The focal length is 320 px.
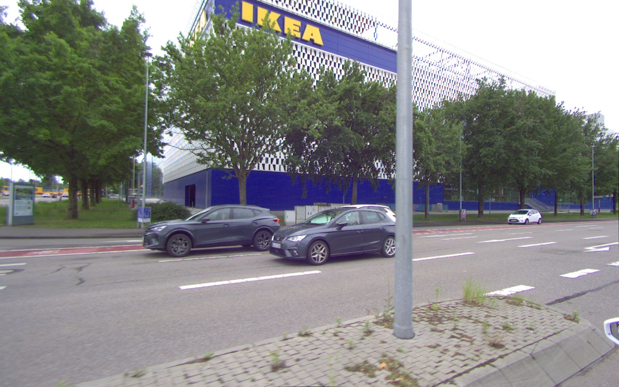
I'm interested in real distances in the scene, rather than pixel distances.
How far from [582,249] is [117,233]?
19279 millimetres

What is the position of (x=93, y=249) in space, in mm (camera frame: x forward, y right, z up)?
(10318, -7083, -1672)

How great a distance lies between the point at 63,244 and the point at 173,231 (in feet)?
17.5

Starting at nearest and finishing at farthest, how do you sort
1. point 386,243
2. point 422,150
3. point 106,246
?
point 386,243
point 106,246
point 422,150

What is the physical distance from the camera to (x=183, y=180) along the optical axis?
49368mm

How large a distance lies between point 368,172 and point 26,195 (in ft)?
77.1

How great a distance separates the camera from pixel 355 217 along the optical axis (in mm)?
9386

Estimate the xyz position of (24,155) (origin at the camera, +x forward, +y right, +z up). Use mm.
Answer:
(20033, -18098, 2424)

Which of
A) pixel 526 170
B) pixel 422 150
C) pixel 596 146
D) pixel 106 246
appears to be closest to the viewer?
pixel 106 246

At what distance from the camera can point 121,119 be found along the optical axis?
20.1 meters

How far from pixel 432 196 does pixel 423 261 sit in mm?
50826

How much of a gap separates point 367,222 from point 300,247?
7.17ft

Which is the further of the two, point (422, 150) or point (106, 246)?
point (422, 150)

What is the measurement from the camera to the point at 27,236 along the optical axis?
45.4ft

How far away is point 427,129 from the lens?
30.9m

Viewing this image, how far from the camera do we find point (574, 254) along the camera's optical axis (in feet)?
30.1

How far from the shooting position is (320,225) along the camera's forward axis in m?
8.29

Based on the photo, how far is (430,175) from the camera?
34.5 meters

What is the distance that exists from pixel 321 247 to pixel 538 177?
45486 mm

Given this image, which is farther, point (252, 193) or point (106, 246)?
point (252, 193)

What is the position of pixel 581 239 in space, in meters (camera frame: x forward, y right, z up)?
(13.20, 11.21, -1.76)

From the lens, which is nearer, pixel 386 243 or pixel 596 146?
pixel 386 243

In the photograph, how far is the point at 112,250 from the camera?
9.92 meters
